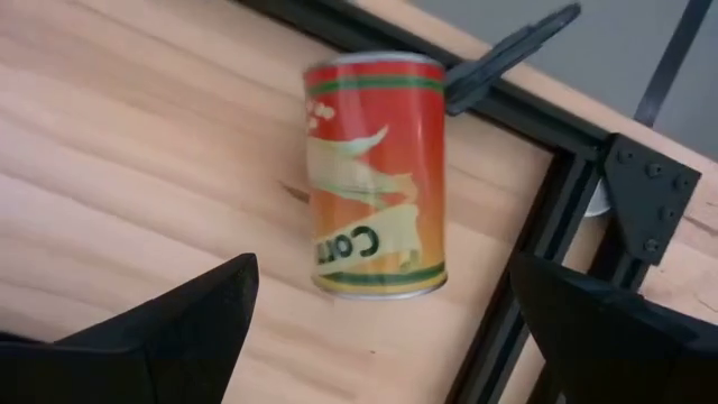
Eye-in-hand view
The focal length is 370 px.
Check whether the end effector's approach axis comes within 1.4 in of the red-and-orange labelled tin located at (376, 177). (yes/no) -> Yes
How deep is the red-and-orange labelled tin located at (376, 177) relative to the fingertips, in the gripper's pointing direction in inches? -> 1.7 in
